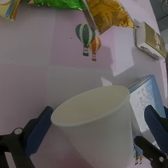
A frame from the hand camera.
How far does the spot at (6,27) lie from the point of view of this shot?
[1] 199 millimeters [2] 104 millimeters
[2]

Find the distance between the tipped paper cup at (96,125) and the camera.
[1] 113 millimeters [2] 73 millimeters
[2]

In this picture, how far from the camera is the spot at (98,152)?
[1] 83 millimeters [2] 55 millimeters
[1]

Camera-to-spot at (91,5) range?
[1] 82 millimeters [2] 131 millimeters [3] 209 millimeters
[2]

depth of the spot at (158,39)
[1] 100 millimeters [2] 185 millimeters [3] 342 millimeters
[2]

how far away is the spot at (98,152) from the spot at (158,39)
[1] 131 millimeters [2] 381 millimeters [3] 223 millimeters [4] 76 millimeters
[3]

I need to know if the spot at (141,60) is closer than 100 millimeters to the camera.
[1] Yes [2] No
[2]

